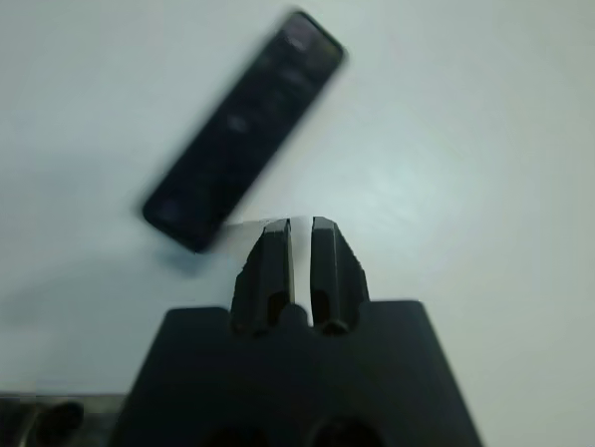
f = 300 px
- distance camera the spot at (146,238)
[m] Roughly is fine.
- 0.11 m
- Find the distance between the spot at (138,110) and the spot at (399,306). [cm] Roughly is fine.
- 11 cm
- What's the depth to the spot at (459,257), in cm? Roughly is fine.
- 14 cm
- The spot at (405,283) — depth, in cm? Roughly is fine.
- 14 cm
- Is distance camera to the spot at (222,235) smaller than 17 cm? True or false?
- true
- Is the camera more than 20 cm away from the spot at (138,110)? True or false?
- false
